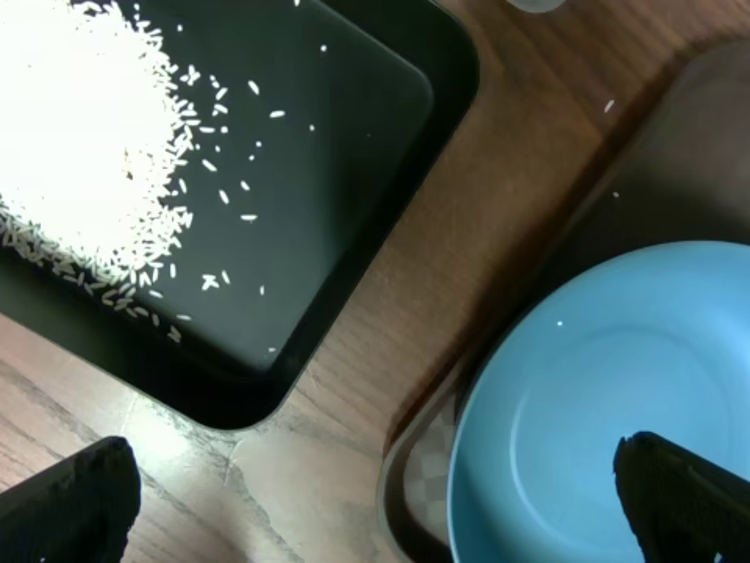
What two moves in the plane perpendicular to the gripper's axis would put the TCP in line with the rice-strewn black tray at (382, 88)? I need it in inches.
0.1 in to the right and 2.0 in up.
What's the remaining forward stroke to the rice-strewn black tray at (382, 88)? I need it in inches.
6.8 in.
